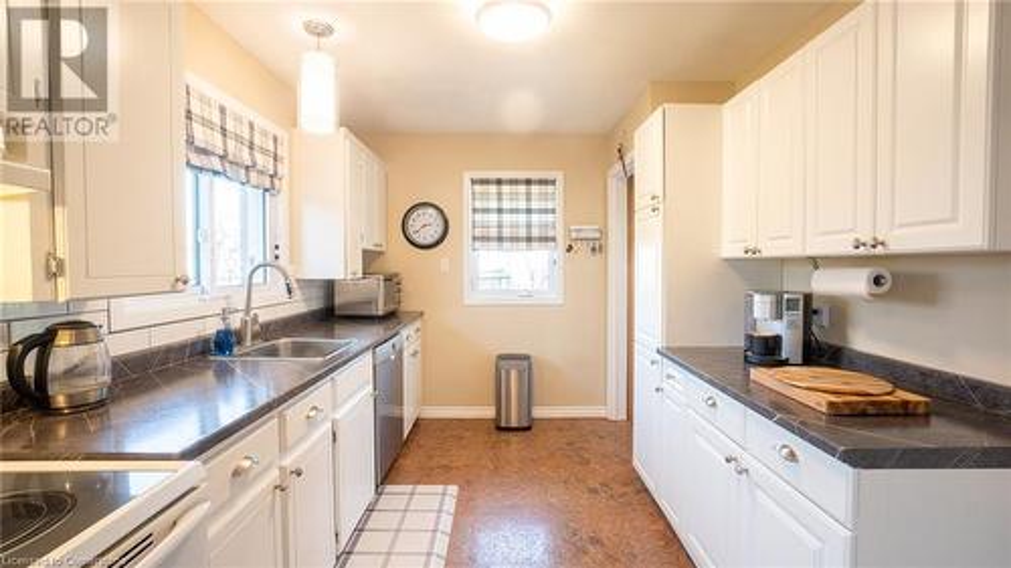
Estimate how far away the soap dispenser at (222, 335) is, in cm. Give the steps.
Edges: (227, 308), (222, 356)
Physical size ≈ 21.9 cm
Size in pixels = sqrt((227 - 222)^2 + (356 - 308)^2) = 48 px
Focal length ≈ 500 px
Distance = focal length * physical size / size in pixels = 500 * 21.9 / 48 = 228.1 cm
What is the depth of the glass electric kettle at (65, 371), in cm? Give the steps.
Edges: (5, 366), (111, 366)
Physical size ≈ 28.2 cm
Size in pixels = 111 - 5 = 106 px
Distance = focal length * physical size / size in pixels = 500 * 28.2 / 106 = 133.0 cm
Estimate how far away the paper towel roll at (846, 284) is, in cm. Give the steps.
Edges: (810, 282), (892, 282)
Physical size ≈ 28.9 cm
Size in pixels = 892 - 810 = 82 px
Distance = focal length * physical size / size in pixels = 500 * 28.9 / 82 = 176.2 cm
